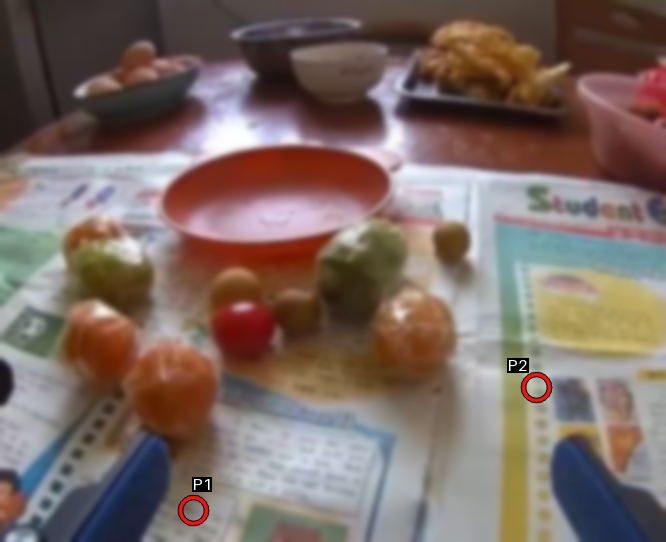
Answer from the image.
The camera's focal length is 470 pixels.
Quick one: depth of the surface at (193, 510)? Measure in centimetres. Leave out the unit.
15.9

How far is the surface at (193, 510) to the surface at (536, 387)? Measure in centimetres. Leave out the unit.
15.8

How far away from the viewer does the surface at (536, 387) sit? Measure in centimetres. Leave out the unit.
19.7

